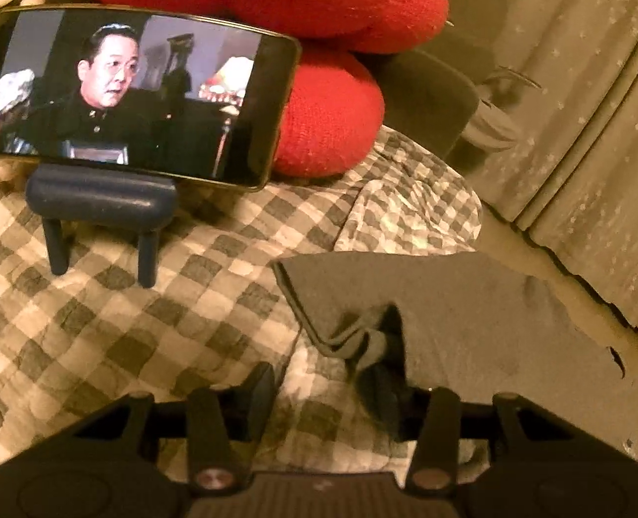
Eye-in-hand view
* **greater camera distance (the spot at (617, 122), the spot at (95, 81)):** The spot at (617, 122)
* **the spot at (503, 16) z-depth:** 4 feet
* **nearer to lens (the spot at (47, 407) / the spot at (631, 266)):** The spot at (47, 407)
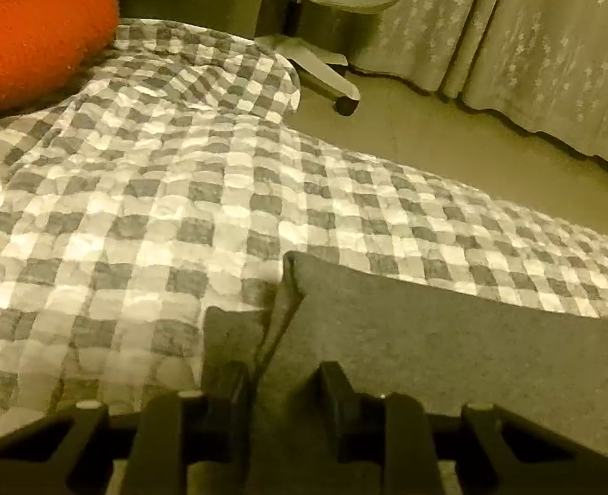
* **greater camera distance (the spot at (600, 291), the spot at (159, 284)):** The spot at (600, 291)
* **nearer to lens (the spot at (207, 54) / the spot at (66, 395)):** The spot at (66, 395)
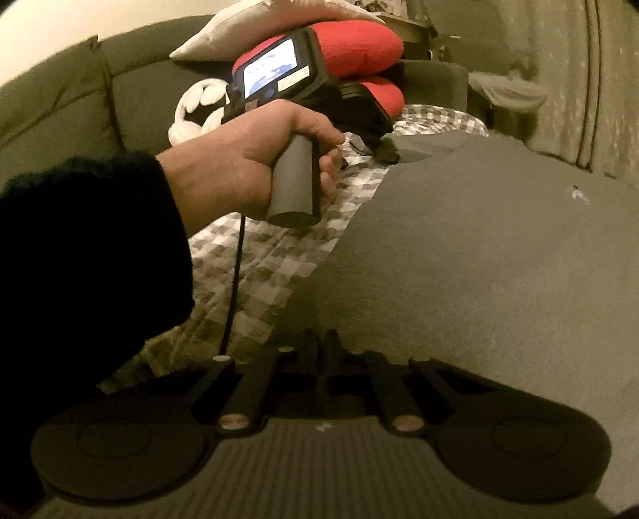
* **greater camera distance (the spot at (321, 130), the spot at (304, 12)):** The spot at (304, 12)
* **nearer to lens (the spot at (534, 71) / the spot at (179, 335)):** The spot at (179, 335)
